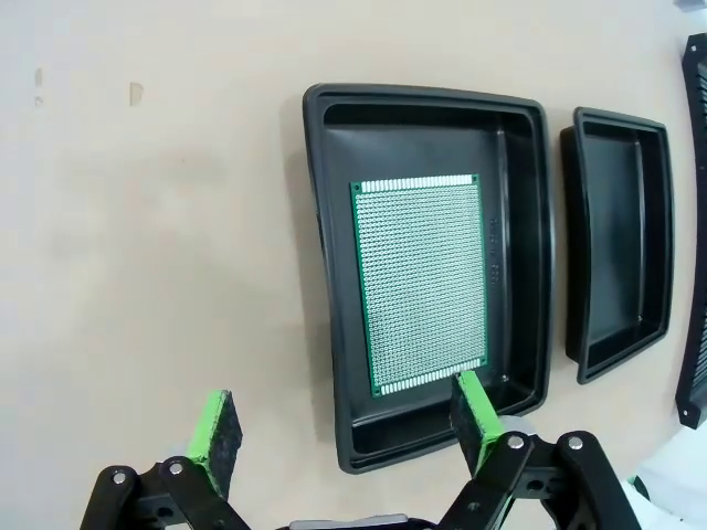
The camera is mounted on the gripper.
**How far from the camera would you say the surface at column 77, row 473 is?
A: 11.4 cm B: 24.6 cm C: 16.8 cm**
C

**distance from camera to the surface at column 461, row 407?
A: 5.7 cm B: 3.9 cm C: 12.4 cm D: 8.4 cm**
C

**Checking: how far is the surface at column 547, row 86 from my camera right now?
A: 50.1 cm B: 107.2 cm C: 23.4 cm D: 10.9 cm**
C

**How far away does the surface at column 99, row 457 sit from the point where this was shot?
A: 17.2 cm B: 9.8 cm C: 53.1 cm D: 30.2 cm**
A

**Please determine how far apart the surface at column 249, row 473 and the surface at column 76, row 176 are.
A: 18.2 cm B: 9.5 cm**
A

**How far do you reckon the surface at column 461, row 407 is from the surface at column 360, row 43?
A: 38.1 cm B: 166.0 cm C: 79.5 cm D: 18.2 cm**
D

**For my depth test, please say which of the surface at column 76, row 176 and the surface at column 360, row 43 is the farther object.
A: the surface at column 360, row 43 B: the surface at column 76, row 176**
A

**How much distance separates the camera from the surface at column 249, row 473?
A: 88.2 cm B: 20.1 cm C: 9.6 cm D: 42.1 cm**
B

